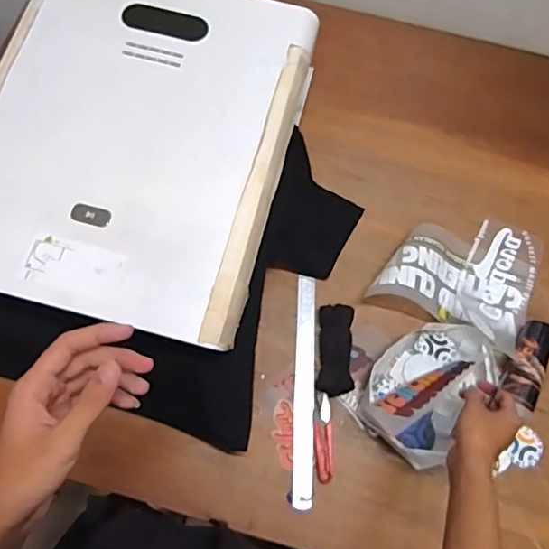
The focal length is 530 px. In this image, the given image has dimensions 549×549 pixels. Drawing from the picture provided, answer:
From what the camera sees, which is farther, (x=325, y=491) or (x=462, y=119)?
(x=462, y=119)

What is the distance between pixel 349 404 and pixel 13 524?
1.665 feet

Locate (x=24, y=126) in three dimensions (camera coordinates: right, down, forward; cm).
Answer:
(-31.6, -18.7, 65.8)

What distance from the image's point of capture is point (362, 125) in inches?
36.17

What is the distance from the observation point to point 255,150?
0.68m

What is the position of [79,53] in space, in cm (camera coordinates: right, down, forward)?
(-26.3, -29.7, 70.3)

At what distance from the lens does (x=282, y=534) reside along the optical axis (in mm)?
701

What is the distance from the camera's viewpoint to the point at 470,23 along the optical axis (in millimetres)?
1014

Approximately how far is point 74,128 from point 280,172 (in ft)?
0.89

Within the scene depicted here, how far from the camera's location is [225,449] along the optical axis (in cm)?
68.4

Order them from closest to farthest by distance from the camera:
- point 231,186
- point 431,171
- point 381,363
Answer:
point 231,186 → point 381,363 → point 431,171

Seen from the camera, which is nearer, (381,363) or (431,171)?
(381,363)

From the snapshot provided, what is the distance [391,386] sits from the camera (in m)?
0.75

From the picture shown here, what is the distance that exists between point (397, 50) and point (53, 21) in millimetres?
598

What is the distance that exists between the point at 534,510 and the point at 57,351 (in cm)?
68.1

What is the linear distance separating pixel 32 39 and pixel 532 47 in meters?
0.86

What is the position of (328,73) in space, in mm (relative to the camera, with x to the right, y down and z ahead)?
(94, -352, 930)

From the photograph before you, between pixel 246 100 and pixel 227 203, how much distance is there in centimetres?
15.2

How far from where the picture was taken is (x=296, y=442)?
2.416ft

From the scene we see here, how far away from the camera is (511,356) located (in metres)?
0.78

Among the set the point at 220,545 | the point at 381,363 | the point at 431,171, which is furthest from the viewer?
the point at 431,171

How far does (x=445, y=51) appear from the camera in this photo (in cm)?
100.5

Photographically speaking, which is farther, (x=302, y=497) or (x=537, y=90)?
(x=537, y=90)
